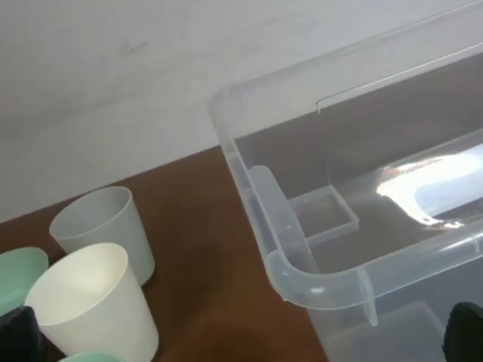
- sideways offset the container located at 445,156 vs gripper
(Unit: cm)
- 20.0 cm right, more or less.
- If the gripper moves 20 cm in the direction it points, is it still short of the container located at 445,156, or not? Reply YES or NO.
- YES
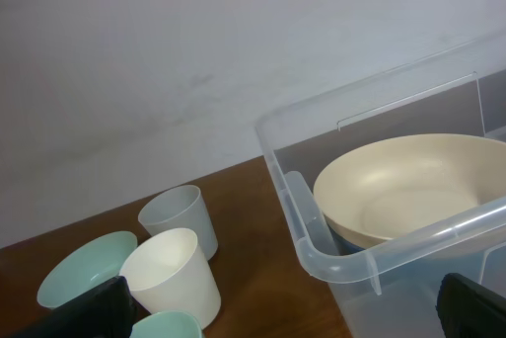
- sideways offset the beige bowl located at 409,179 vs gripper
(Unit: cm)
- 14.0 cm right, more or less.
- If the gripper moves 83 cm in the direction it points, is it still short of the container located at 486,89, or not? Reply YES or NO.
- NO
